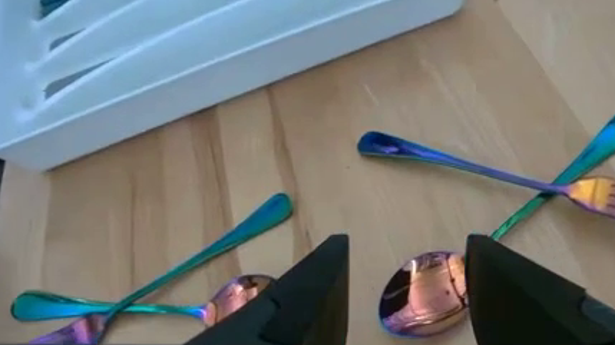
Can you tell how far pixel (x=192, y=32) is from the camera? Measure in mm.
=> Depth: 364 mm.
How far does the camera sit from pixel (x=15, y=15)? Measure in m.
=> I'd say 0.456 m.
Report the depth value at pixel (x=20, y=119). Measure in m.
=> 0.398 m, roughly.
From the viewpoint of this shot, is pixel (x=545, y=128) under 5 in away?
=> no
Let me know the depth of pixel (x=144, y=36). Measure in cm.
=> It's roughly 41.3 cm from the lens.
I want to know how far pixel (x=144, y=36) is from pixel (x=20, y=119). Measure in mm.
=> The distance is about 117 mm.
